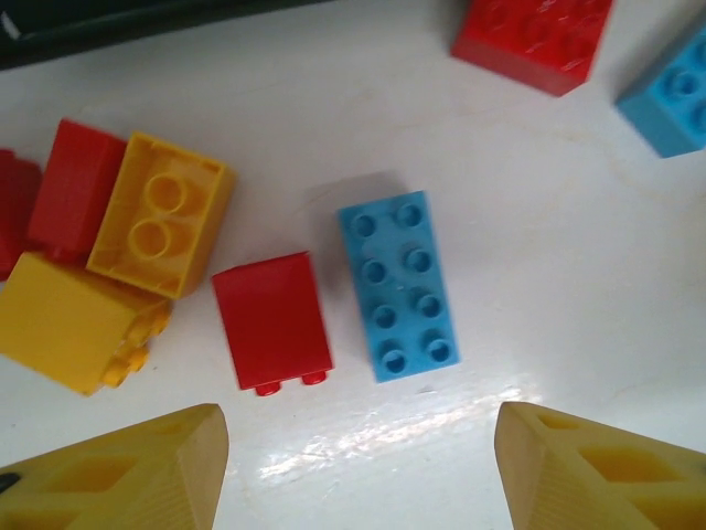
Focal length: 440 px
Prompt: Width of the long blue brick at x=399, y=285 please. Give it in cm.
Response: ~3.0 centimetres

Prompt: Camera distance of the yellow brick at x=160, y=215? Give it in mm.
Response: ~147 millimetres

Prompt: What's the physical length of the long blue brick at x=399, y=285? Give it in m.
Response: ~0.062 metres

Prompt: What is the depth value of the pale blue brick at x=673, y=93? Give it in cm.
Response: ~15.3 centimetres

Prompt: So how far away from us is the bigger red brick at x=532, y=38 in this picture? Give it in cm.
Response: ~15.0 centimetres

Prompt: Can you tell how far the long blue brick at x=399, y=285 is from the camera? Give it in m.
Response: ~0.152 metres

